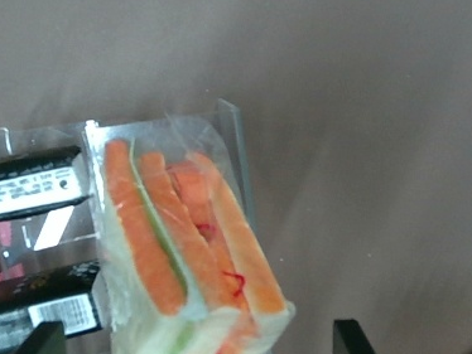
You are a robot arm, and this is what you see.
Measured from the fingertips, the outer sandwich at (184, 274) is 1.9 centimetres away.
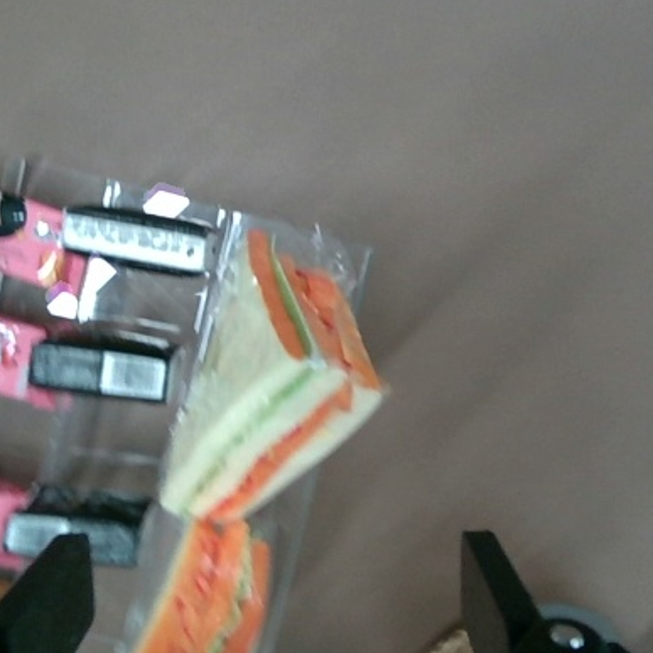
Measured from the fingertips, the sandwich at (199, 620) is 16.7 centimetres away.
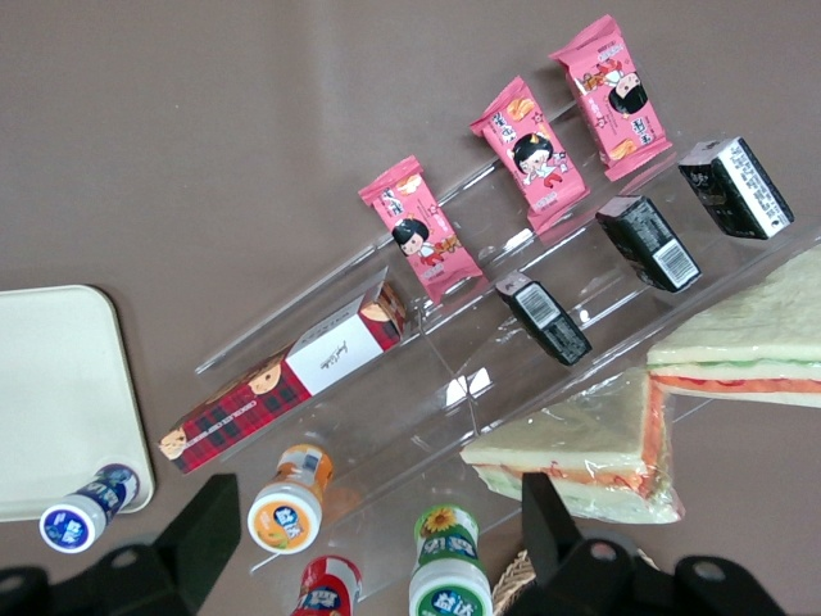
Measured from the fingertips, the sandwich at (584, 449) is 18.9 centimetres away.
